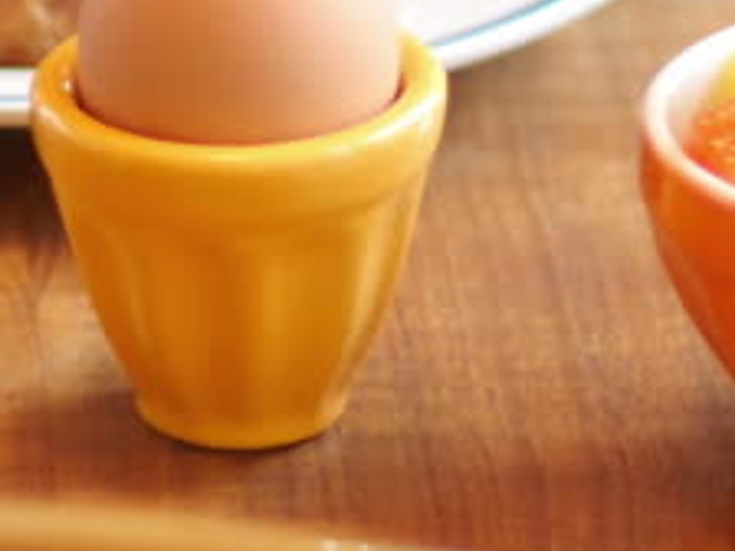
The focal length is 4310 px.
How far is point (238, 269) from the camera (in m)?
0.60
